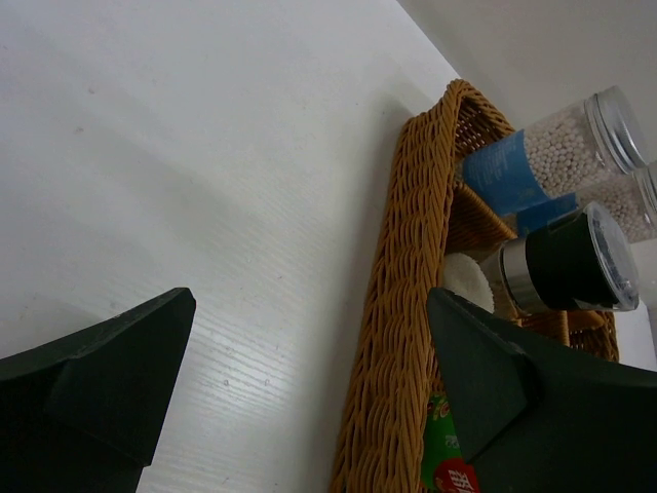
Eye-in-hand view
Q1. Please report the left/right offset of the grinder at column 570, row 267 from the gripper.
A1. 138 millimetres to the right.

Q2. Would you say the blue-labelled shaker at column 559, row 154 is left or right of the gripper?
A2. Right.

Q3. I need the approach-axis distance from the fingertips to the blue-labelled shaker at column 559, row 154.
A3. 139 millimetres.

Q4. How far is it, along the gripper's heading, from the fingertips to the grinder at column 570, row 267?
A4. 46 millimetres.

